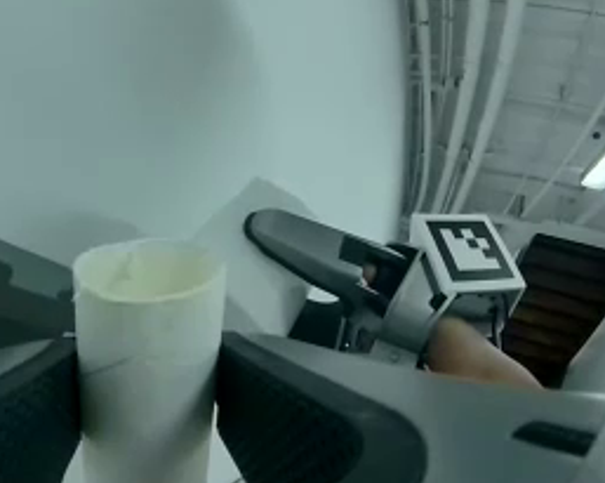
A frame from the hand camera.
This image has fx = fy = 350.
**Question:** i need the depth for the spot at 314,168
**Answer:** 712 millimeters

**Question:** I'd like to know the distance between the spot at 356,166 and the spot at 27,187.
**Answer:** 1012 millimeters

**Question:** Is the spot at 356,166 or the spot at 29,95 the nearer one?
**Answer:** The spot at 29,95

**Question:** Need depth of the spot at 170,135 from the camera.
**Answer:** 287 millimeters

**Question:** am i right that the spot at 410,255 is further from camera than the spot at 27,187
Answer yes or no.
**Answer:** Yes

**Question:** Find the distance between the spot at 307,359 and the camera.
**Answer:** 88 millimeters

